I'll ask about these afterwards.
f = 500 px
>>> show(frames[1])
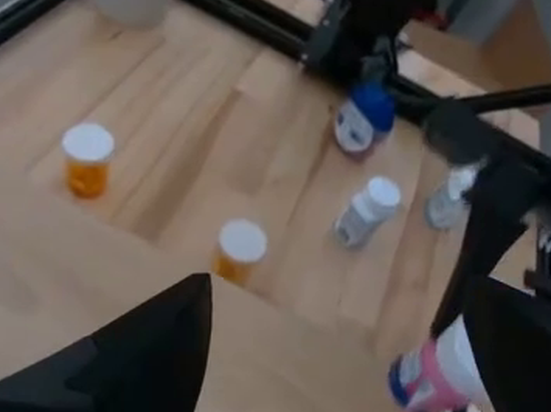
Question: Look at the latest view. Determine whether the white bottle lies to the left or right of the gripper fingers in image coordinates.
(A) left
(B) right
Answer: (B)

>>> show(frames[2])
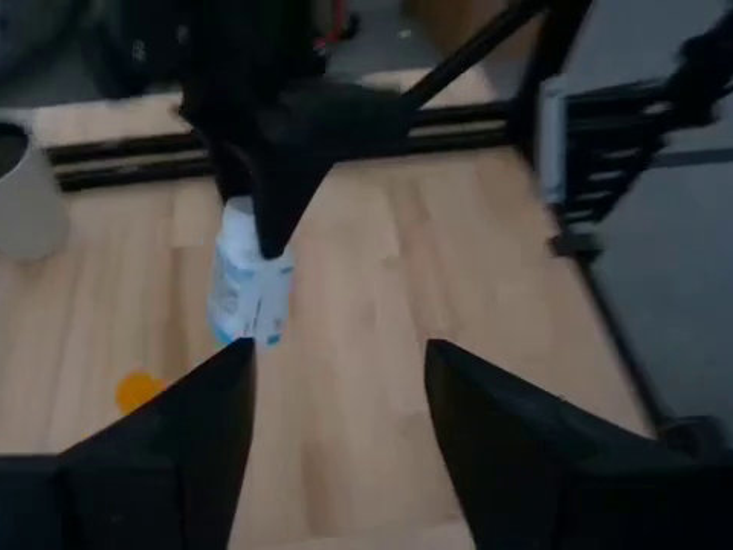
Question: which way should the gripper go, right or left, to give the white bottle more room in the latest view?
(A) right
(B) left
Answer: (A)

